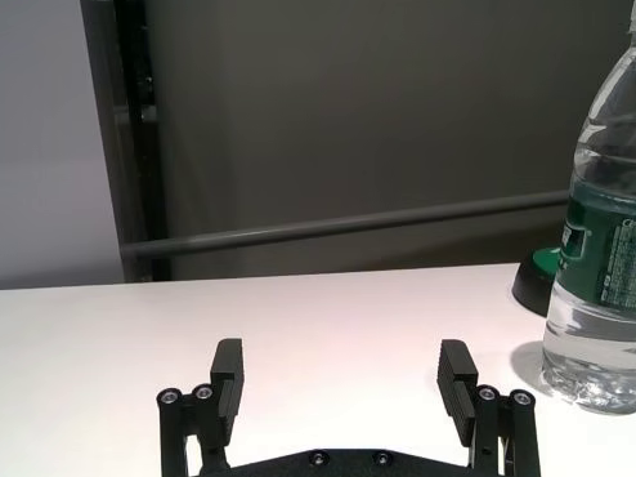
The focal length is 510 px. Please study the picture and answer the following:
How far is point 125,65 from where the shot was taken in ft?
2.403

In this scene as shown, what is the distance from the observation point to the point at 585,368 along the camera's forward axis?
11.17 inches

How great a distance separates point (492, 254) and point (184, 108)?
64.3cm

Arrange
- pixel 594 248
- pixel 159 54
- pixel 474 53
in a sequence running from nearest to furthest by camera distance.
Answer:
pixel 594 248 < pixel 159 54 < pixel 474 53

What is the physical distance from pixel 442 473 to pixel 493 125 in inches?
34.77

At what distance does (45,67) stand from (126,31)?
0.366 metres

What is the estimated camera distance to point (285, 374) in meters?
0.328

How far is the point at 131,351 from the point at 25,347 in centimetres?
7.9

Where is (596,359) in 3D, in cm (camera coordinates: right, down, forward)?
(15.4, 6.6, 28.0)

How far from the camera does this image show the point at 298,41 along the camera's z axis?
0.770 m

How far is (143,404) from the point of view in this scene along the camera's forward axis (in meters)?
0.303

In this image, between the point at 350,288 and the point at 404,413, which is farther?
the point at 350,288

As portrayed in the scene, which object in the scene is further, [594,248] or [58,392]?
[58,392]

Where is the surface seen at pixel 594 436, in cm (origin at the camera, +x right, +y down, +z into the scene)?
(14.7, 10.5, 27.2)

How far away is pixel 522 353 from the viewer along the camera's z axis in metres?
0.344

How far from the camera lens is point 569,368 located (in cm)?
28.8

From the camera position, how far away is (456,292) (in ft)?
1.405

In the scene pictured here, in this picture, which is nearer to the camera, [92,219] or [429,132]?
[92,219]

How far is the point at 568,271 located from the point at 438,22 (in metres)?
0.651

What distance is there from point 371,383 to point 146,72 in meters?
0.617

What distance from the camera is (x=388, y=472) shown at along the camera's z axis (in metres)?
0.105

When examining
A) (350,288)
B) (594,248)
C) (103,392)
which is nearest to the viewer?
(594,248)

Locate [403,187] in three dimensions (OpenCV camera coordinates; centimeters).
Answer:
(15.4, -9.2, 90.7)
